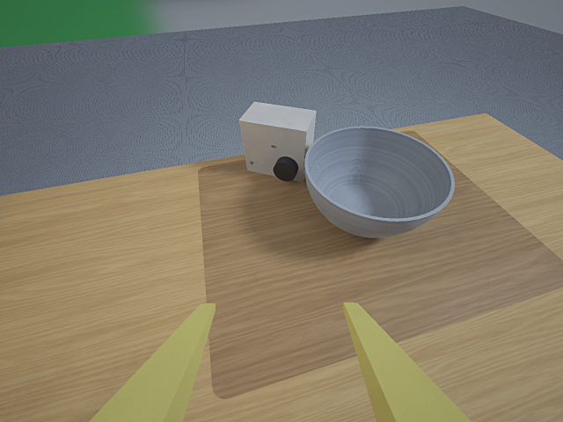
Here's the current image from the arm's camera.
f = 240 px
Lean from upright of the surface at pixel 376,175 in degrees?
36
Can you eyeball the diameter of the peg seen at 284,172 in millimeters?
36
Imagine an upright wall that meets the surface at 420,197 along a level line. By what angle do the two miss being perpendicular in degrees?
62
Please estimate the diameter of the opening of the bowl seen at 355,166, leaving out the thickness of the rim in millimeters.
162
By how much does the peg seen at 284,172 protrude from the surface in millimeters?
16
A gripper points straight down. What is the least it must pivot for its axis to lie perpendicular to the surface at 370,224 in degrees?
83
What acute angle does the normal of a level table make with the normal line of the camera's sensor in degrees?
40
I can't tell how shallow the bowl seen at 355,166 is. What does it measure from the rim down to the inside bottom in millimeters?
77
